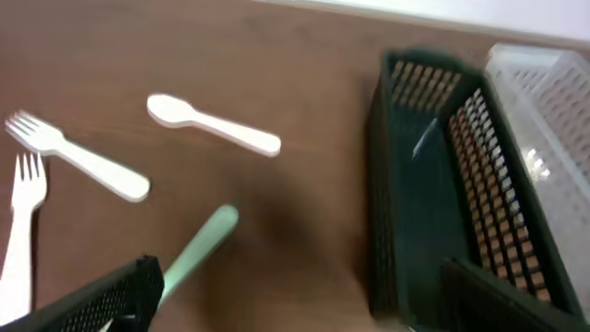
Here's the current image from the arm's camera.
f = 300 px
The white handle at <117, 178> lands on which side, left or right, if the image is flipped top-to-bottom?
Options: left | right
left

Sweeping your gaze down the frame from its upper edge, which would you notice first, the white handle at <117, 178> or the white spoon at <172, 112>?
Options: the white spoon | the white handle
the white spoon

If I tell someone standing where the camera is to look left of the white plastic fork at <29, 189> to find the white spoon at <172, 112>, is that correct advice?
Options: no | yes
no

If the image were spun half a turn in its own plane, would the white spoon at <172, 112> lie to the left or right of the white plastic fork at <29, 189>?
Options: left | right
left

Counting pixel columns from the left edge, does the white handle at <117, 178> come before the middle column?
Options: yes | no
yes

